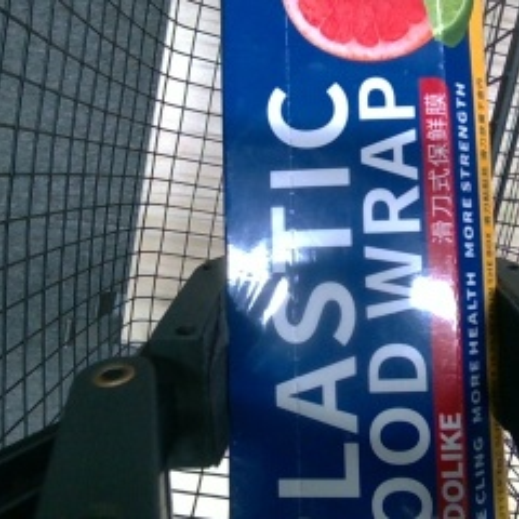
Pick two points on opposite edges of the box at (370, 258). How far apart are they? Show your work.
Physical size: about 4.7 cm
Edges: (226, 261), (495, 257)
Size in pixels = sqrt((495 - 226)^2 + (261 - 257)^2) = 269 px
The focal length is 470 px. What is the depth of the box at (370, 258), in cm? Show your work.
Distance = focal length * physical size / size in pixels = 470 * 4.7 / 269 = 8.2 cm
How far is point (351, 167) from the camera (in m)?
0.082
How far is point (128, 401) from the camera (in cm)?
6.1
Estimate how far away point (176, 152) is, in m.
0.287
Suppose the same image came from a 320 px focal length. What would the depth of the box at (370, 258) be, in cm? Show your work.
Distance = focal length * physical size / size in pixels = 320 * 4.7 / 269 = 5.6 cm
